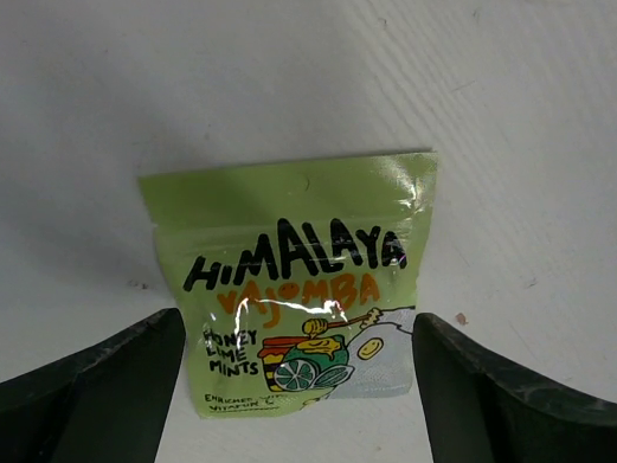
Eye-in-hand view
**What's the grasp width for the small green-white square snack pouch? (Unit: cm) Answer in JSON.**
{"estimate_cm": 8.4}

**Give the depth of the small green-white square snack pouch relative to the camera. (Unit: cm) Answer in JSON.**
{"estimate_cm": 15.3}

